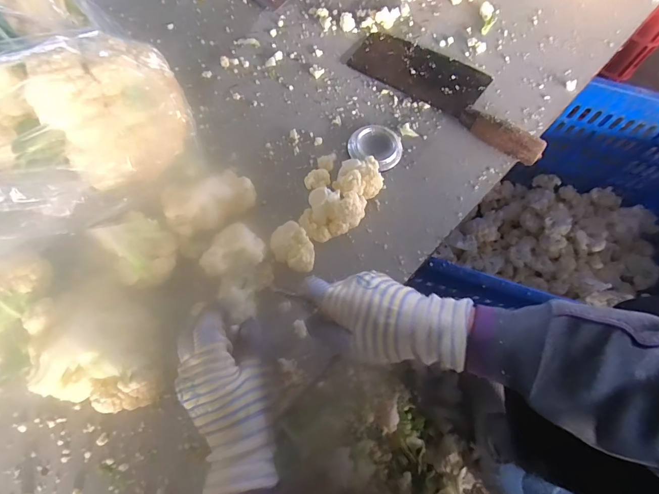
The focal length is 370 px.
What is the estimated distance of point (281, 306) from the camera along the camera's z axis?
37.1cm

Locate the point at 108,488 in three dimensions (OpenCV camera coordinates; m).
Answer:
(-0.190, 0.208, 0.323)

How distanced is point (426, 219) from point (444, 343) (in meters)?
0.170

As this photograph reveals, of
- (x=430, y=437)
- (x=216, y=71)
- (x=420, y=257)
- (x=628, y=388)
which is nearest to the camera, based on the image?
(x=628, y=388)

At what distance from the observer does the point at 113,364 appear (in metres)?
0.305

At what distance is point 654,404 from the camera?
22.4 cm

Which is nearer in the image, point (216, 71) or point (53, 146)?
point (53, 146)

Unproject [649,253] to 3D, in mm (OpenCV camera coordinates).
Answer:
(577, 12, 667)

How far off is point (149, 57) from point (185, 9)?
0.239m

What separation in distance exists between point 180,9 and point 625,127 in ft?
2.226

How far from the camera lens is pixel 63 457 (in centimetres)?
33.1

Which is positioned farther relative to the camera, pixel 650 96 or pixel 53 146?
pixel 650 96

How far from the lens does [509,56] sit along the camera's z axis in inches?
19.77

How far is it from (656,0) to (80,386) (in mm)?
856

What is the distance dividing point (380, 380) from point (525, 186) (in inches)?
18.67

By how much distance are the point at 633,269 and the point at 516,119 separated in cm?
40.4

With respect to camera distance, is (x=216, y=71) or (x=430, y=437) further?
(x=430, y=437)

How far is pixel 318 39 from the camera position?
507 mm

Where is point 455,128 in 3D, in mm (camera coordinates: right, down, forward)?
(156, -146, 457)

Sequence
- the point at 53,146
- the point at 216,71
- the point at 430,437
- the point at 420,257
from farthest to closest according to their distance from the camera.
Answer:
1. the point at 430,437
2. the point at 216,71
3. the point at 420,257
4. the point at 53,146

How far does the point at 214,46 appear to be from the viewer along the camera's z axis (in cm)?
49.7

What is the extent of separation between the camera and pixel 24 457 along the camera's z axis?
0.331 m

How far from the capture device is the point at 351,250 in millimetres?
402
